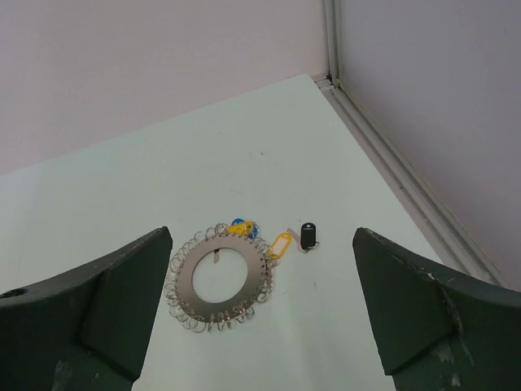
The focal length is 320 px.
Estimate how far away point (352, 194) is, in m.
0.510
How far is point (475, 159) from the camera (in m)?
0.407
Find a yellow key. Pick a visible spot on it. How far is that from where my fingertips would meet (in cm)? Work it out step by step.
Where the fingertips would meet: pixel (261, 233), depth ≈ 14.9 cm
Yellow key: pixel (282, 240), depth ≈ 47.8 cm
Ahead = object depth - fingertip depth = 47.8 - 14.9 = 32.9 cm
Right of the fingertips ≈ 2.9 cm
Down from the fingertips ≈ 4.8 cm
Total distance = √(ahead² + right² + down²) = √(32.9² + 2.9² + 4.8²) = 33.4 cm
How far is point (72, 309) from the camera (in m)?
0.074
